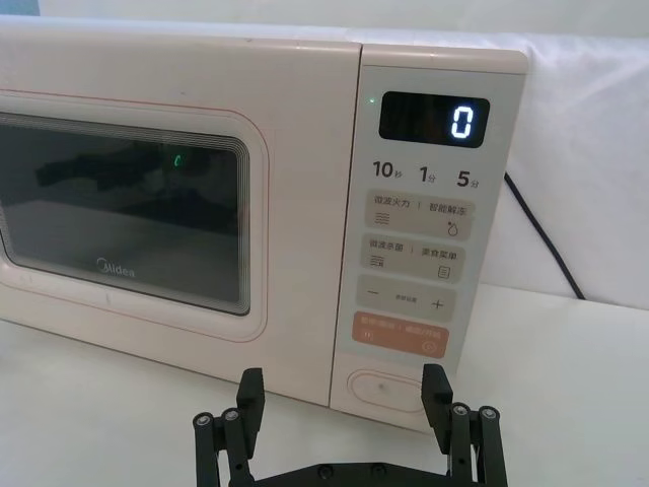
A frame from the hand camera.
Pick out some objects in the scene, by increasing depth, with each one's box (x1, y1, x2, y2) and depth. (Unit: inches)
1. pink microwave oven: [0, 17, 527, 429]; 9.3 in
2. black power cord: [504, 172, 586, 300]; 18.9 in

